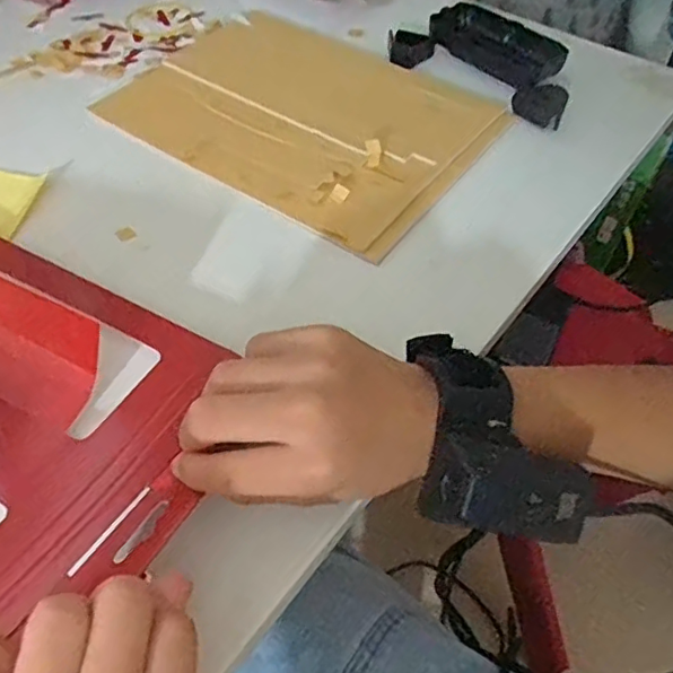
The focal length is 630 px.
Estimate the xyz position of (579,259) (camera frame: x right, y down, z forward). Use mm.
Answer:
(335, -107, 875)

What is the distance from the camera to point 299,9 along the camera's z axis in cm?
54.2

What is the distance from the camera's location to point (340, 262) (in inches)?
14.94

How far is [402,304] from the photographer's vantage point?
37.7 centimetres

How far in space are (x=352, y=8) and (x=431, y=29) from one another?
0.080m

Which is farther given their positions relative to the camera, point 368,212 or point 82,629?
point 368,212

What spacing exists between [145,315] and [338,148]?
191 millimetres

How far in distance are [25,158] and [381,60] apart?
28.2 cm

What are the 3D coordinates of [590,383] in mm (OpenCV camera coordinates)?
(120, 22, 302)

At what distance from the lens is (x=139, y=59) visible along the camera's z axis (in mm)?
512

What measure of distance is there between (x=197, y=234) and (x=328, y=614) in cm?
24.5

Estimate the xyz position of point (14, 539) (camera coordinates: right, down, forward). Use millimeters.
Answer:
(-130, 82, 251)

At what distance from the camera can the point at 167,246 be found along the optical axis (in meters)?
0.386

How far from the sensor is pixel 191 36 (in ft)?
1.776

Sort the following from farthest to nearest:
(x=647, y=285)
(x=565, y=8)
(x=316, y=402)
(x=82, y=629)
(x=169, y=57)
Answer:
(x=565, y=8) → (x=647, y=285) → (x=169, y=57) → (x=316, y=402) → (x=82, y=629)

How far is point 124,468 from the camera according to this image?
0.271 meters

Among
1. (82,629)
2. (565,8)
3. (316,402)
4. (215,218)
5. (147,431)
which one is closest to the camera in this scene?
(82,629)

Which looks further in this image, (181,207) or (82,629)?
(181,207)

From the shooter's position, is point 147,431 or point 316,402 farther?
point 147,431

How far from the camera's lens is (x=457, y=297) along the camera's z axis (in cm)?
38.6

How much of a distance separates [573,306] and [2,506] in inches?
23.72

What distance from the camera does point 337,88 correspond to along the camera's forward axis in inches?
19.68

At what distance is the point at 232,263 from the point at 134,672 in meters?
0.245
